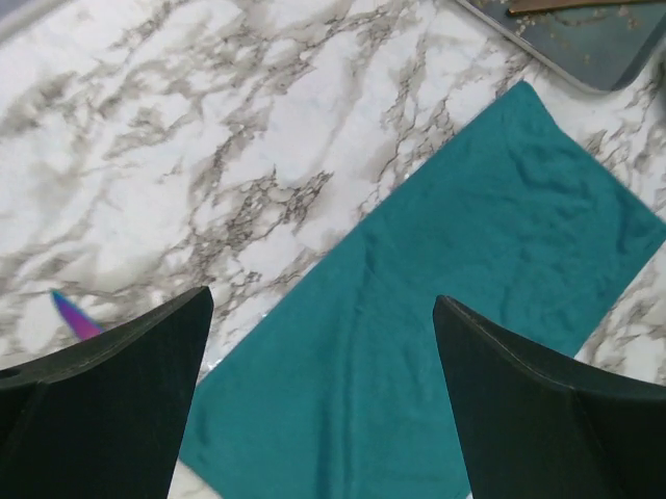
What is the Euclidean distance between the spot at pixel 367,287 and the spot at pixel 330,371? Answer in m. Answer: 0.084
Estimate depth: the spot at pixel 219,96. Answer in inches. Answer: 16.5
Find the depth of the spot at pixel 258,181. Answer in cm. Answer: 40.1
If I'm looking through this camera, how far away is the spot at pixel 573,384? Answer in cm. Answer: 7.0
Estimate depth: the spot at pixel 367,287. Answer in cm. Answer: 38.6
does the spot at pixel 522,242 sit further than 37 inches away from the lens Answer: Nope.
